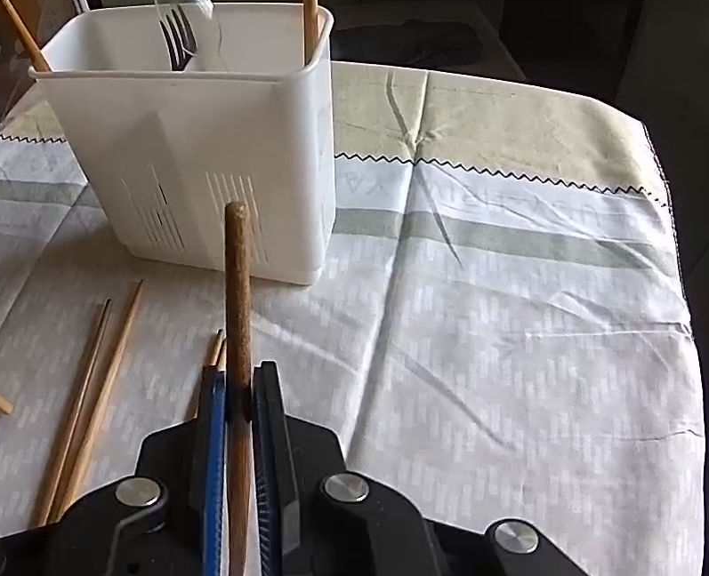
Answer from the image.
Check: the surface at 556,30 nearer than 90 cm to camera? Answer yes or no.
no
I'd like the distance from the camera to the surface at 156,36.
roughly 24.9 cm
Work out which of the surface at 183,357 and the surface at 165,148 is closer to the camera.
the surface at 165,148
